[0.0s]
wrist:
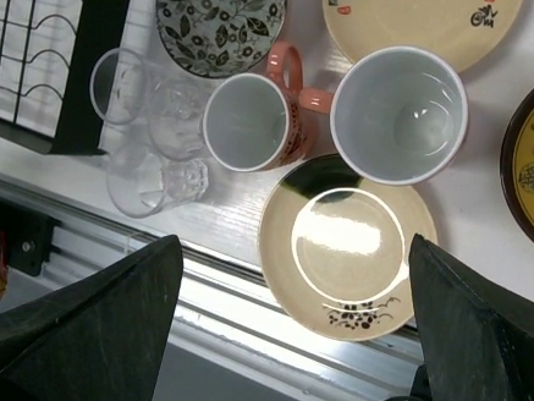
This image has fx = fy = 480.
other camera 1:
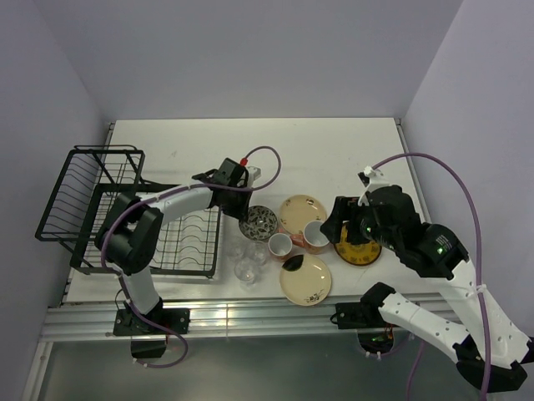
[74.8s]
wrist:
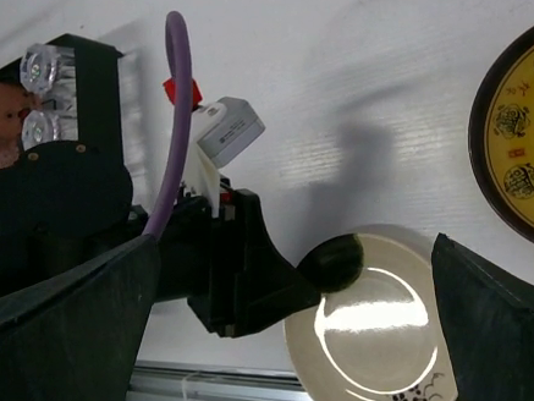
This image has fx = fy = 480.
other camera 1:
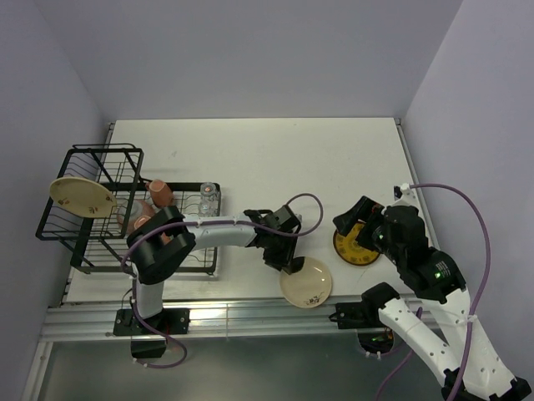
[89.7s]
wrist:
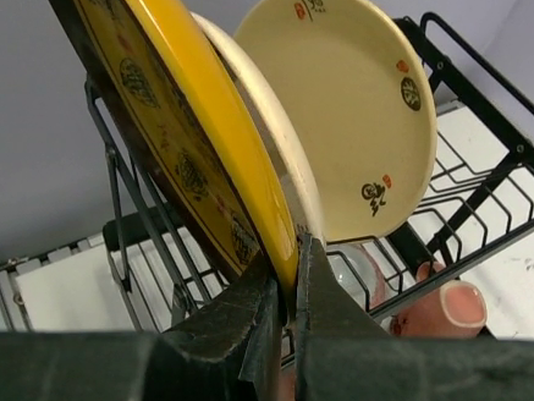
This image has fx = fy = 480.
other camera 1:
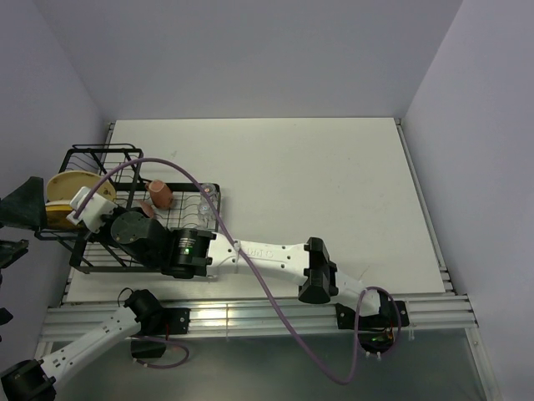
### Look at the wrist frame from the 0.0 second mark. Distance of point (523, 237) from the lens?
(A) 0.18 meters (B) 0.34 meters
(B)

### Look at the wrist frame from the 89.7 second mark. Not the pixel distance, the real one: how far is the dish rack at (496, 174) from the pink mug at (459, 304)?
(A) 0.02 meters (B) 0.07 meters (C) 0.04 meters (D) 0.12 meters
(D)

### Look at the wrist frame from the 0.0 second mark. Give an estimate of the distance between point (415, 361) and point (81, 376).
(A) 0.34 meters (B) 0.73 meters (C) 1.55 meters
(A)

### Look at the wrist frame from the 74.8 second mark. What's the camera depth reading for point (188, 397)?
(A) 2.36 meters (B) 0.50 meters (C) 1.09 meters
(B)

